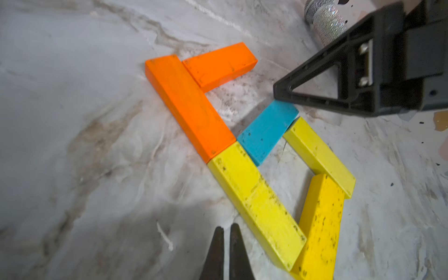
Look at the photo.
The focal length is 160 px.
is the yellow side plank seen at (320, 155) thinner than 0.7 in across no
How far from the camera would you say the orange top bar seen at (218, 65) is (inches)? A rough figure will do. 6 in
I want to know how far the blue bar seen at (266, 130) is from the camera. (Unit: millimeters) 146 mm
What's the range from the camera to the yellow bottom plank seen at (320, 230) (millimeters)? 128 mm
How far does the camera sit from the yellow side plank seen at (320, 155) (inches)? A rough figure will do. 6 in
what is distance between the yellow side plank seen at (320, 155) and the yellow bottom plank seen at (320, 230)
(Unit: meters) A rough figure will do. 0.07 m
